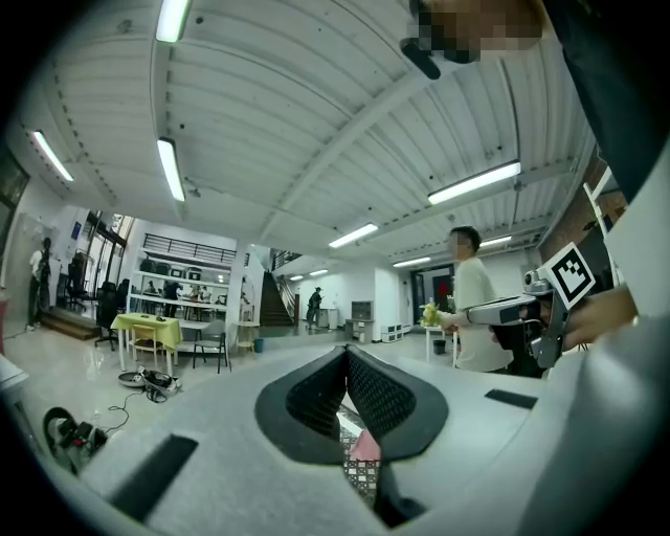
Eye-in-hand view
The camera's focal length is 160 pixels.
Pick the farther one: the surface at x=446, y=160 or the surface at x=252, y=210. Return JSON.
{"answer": "surface at x=252, y=210"}
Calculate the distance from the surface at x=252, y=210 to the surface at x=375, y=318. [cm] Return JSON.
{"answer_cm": 416}
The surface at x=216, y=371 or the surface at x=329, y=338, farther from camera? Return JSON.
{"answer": "surface at x=329, y=338"}
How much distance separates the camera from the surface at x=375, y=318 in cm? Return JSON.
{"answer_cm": 451}
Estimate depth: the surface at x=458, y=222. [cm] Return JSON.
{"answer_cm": 298}
